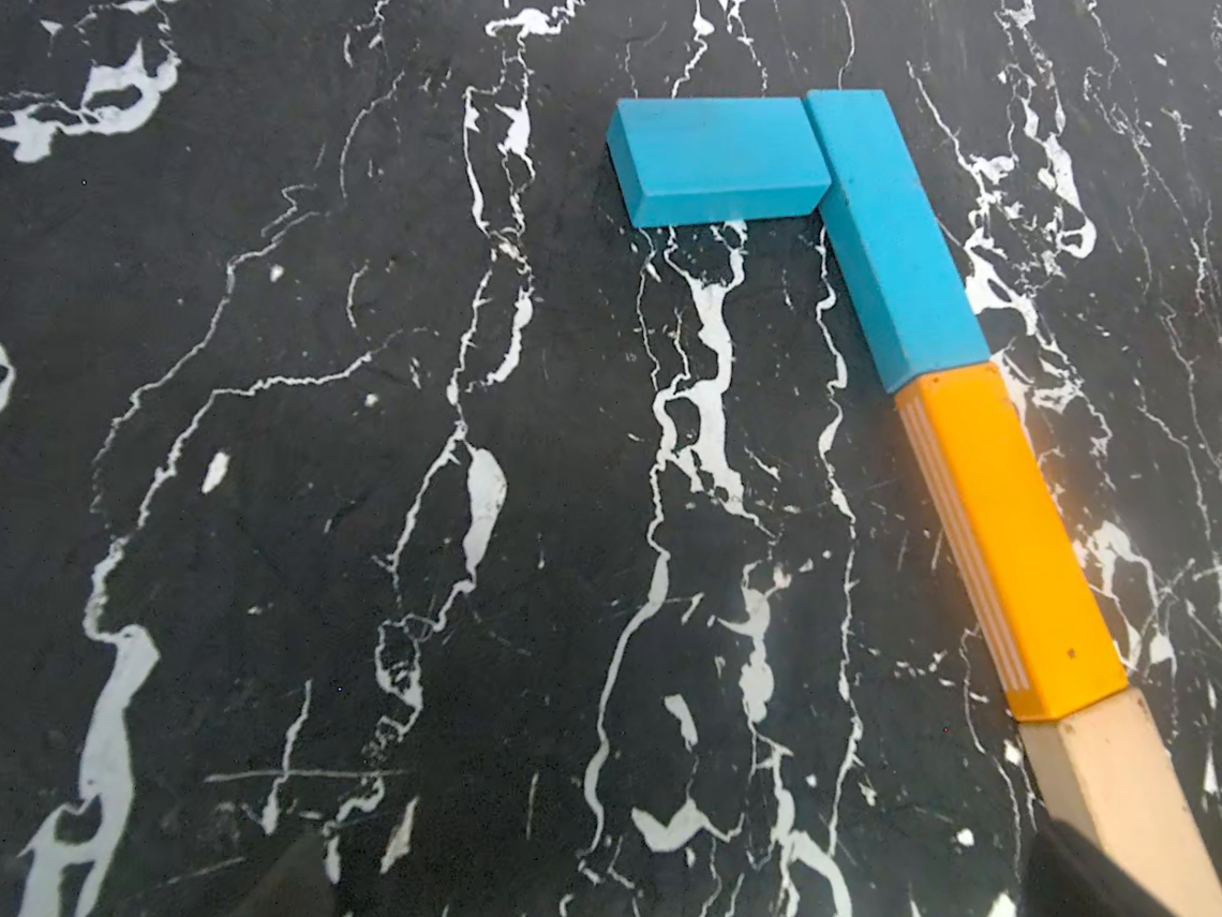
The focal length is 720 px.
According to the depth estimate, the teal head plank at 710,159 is 20 cm from the camera.
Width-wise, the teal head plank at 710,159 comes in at 3 cm.
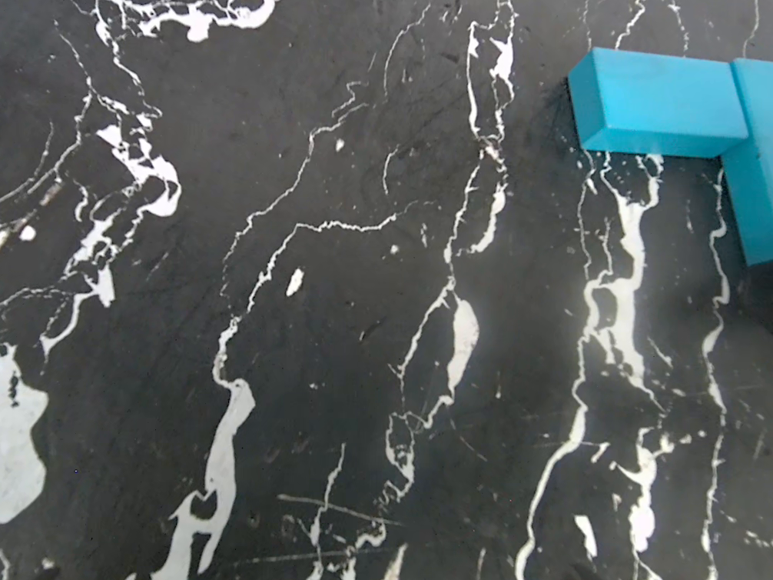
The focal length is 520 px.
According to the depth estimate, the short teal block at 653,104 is 18 cm from the camera.
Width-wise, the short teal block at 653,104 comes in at 3 cm.
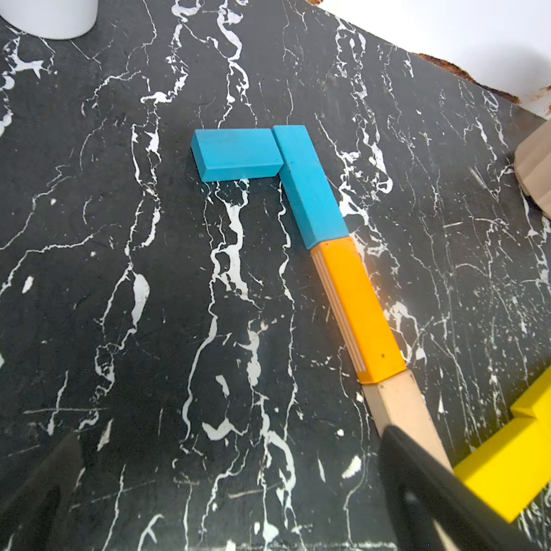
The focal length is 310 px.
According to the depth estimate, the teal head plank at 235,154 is 21 cm from the camera.
